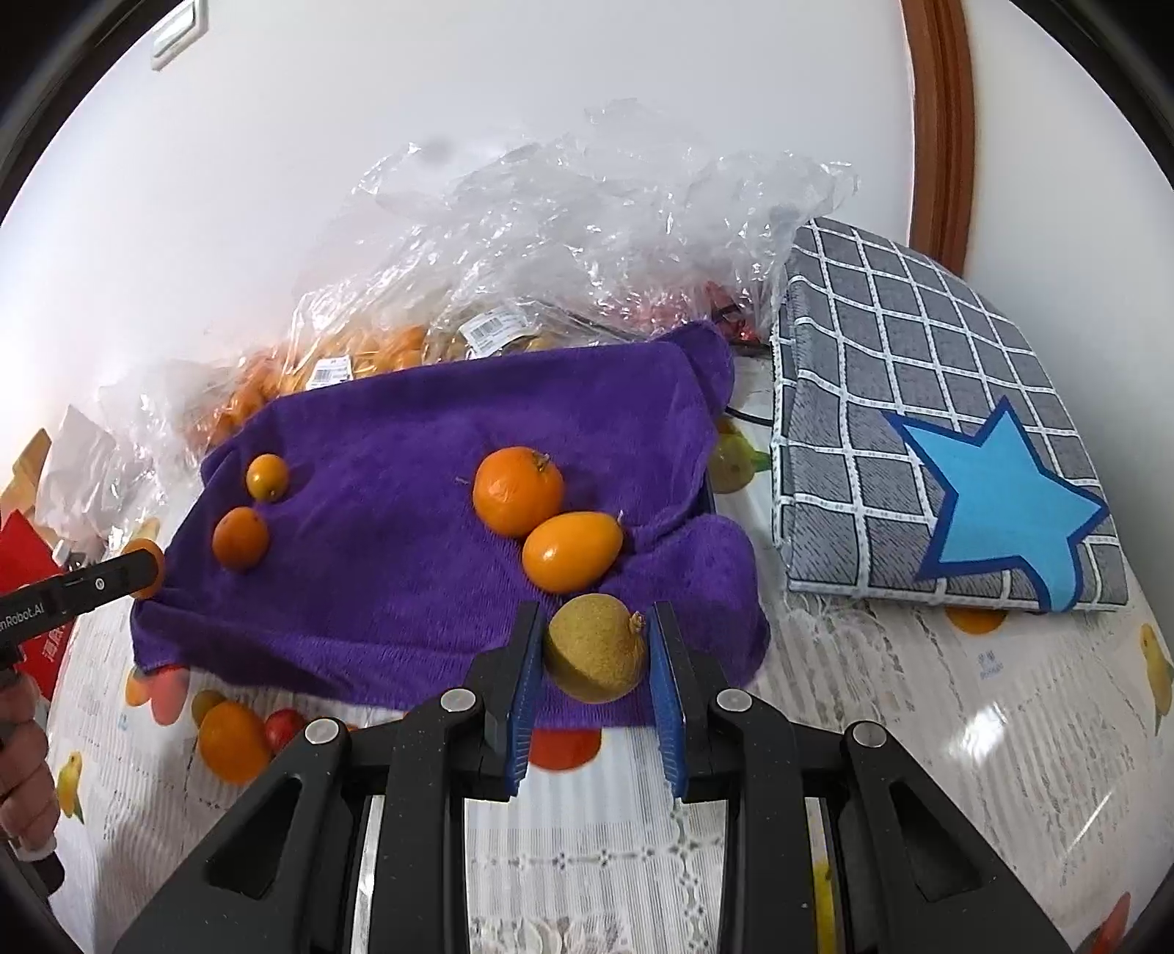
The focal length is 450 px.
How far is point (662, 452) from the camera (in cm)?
23.6
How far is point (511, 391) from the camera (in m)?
0.286
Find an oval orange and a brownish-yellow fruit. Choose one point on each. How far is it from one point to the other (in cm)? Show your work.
Oval orange: pixel (573, 551), depth ≈ 17.8 cm
Brownish-yellow fruit: pixel (596, 648), depth ≈ 10.3 cm
Offset in the image plane ≈ 1.7 cm
Depth offset = 17.8 - 10.3 = 7.5 cm
Distance = √(offset in the image plane² + depth offset²) = √(1.7² + 7.5²) = 7.7 cm
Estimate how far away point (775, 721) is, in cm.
6.9
